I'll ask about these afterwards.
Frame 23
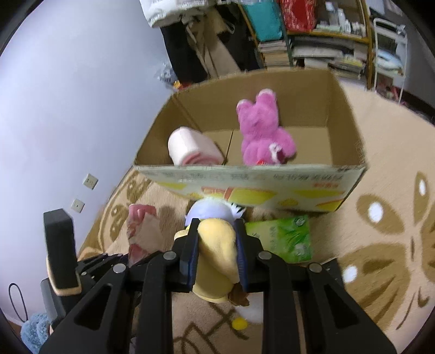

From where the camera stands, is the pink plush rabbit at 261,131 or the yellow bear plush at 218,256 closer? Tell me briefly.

Going with the yellow bear plush.

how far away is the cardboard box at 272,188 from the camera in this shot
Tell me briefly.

14.9 centimetres, roughly.

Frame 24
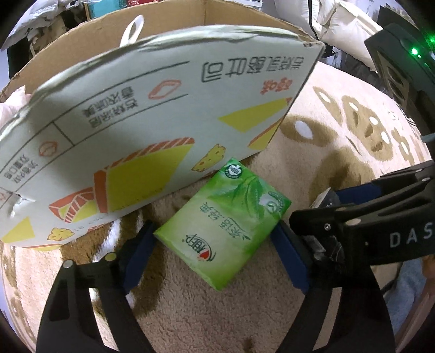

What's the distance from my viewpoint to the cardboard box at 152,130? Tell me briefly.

Close to 5.8 centimetres.

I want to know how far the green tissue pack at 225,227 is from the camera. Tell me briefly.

Somewhere near 9.1 centimetres.

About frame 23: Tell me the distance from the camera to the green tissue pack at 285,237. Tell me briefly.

16.2 centimetres or so.

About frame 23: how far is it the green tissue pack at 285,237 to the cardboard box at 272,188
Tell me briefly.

6.0 centimetres or so.

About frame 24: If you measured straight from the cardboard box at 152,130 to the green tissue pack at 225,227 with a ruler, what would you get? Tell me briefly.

It's about 6.4 centimetres.

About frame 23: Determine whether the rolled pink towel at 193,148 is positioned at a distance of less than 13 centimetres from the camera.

No.

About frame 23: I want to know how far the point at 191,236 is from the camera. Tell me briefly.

Close to 9.4 centimetres.

